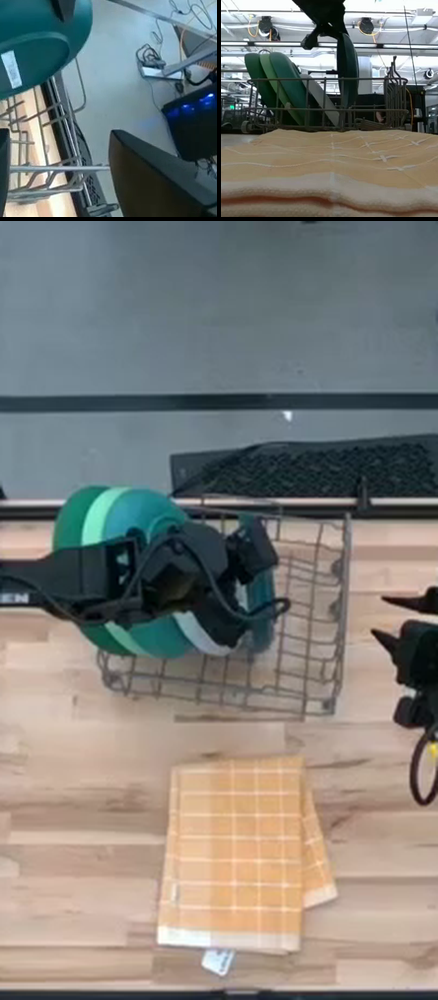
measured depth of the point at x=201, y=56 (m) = 2.78
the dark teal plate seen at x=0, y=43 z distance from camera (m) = 0.25
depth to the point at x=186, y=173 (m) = 0.08
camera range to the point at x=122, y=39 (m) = 2.69
